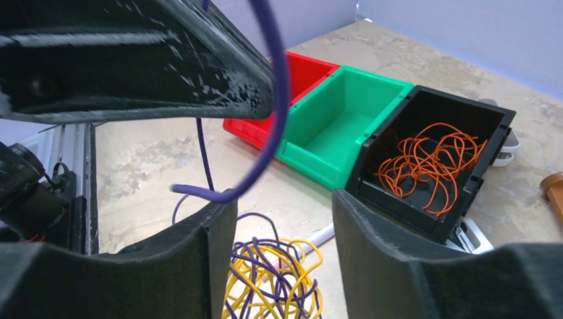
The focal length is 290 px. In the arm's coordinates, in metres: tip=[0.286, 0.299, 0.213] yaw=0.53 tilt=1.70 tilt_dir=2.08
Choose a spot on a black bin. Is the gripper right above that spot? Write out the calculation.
Black bin: pixel (431, 106)
Where the gripper would land: (283, 193)
Gap right in the image ≈ 0.178 m
Gap up in the image ≈ 0.236 m
Image right, in the arm's axes = (cos(yaw), sin(yaw)) = (cos(0.53), sin(0.53)) = (0.863, 0.506)
Image up, in the arm's axes = (-sin(yaw), cos(yaw)) = (-0.506, 0.863)
Move = gap right · image right + gap up · image up = 0.178 · (0.863, 0.506) + 0.236 · (-0.506, 0.863) = (0.034, 0.294) m
Target = tip + move = (0.286, 0.299) + (0.034, 0.294) = (0.320, 0.593) m
Distance to move = √(0.034² + 0.294²) = 0.296 m
Lined up (within 0.02 m)? 0.296 ≥ 0.02, so no
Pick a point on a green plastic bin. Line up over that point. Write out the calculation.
Green plastic bin: pixel (336, 116)
Where the gripper would land: (283, 193)
Gap right in the image ≈ 0.057 m
Gap up in the image ≈ 0.313 m
Image right, in the arm's axes = (cos(yaw), sin(yaw)) = (cos(0.53), sin(0.53)) = (0.863, 0.506)
Image up, in the arm's axes = (-sin(yaw), cos(yaw)) = (-0.506, 0.863)
Move = gap right · image right + gap up · image up = 0.057 · (0.863, 0.506) + 0.313 · (-0.506, 0.863) = (-0.109, 0.299) m
Target = tip + move = (0.286, 0.299) + (-0.109, 0.299) = (0.177, 0.598) m
Distance to move = √((-0.109)² + 0.299²) = 0.318 m
Lined up to begin with (within 0.02 m)? 0.318 ≥ 0.02, so no
